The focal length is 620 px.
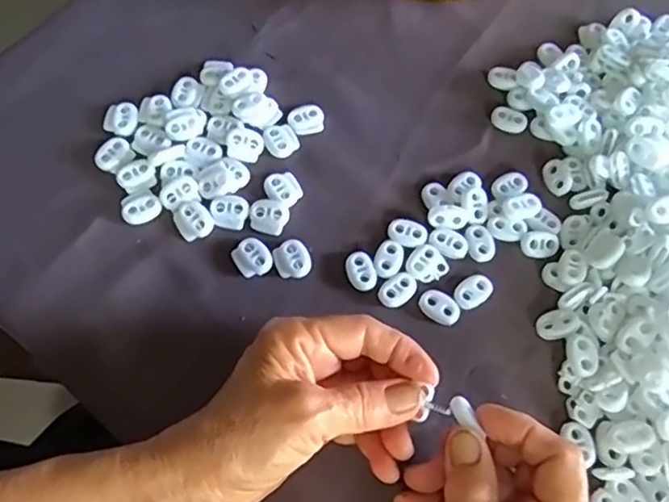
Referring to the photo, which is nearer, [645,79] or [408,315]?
[408,315]

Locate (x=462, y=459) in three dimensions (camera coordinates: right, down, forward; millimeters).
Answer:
(55, 90, 269)

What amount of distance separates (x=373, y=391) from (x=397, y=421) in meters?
0.017

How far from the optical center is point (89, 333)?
1.074 feet

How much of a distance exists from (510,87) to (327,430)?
10.09 inches

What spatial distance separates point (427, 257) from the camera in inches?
13.82

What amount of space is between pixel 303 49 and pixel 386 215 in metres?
0.134

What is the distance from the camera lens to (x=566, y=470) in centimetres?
25.4

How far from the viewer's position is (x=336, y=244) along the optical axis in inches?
13.96

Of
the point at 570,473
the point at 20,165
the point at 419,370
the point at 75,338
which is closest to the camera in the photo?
the point at 570,473

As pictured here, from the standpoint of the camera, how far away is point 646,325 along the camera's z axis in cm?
32.2

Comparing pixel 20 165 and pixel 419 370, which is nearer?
pixel 419 370

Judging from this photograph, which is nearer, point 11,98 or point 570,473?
point 570,473

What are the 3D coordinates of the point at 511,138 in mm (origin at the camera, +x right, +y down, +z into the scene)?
(112, -71, 393)

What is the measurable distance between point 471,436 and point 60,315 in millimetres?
217

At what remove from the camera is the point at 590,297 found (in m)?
0.337

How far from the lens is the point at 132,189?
1.172ft

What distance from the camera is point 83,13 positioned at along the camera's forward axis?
0.423 meters

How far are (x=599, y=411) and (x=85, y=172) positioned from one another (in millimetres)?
312

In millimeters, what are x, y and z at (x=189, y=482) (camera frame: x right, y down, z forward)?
(-58, 92, 248)

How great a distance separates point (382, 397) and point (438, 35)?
260 millimetres

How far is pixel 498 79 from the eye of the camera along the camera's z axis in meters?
0.402

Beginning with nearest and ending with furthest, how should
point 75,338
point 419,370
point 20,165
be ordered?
point 419,370 → point 75,338 → point 20,165
